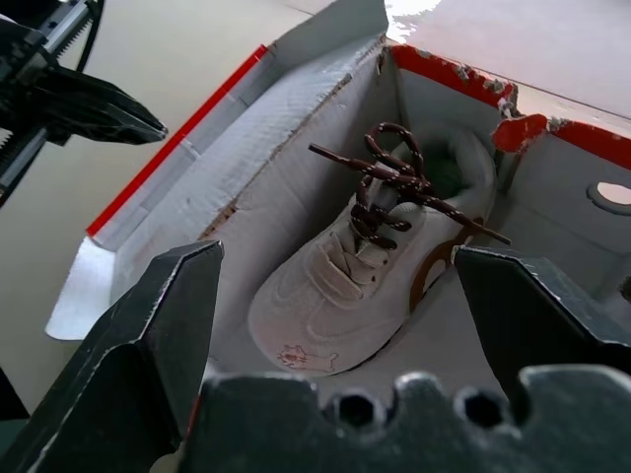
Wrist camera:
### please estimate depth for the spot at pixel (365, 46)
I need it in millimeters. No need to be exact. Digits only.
204

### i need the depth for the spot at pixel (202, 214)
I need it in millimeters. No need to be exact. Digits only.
186

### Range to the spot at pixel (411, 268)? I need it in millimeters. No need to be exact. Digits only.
177

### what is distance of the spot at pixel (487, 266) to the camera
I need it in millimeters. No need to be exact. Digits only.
84

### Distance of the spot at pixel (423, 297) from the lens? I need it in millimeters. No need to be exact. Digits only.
194

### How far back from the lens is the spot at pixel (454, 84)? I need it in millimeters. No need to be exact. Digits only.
185

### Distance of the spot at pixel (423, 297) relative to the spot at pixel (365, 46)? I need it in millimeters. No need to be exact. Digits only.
134

